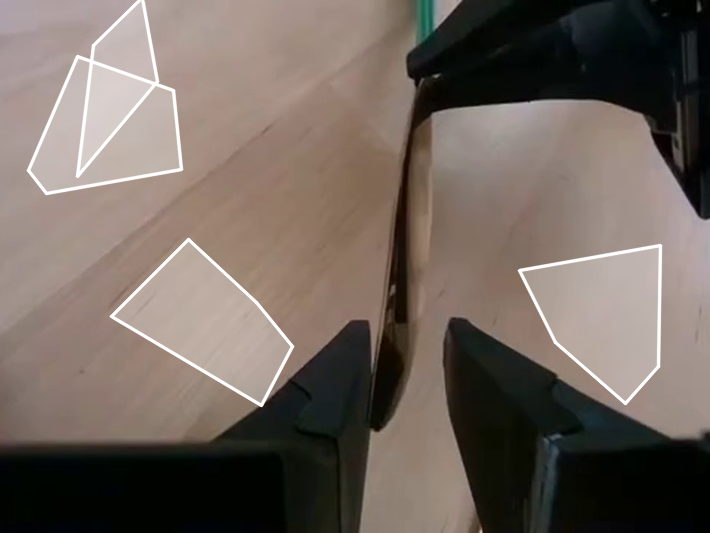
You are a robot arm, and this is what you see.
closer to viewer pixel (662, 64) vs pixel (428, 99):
Pixel (662, 64)
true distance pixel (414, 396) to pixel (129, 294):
89 millimetres
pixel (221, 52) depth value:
165 millimetres
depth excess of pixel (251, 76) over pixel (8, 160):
44 millimetres
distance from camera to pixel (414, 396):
153 millimetres
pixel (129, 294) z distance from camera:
125 millimetres
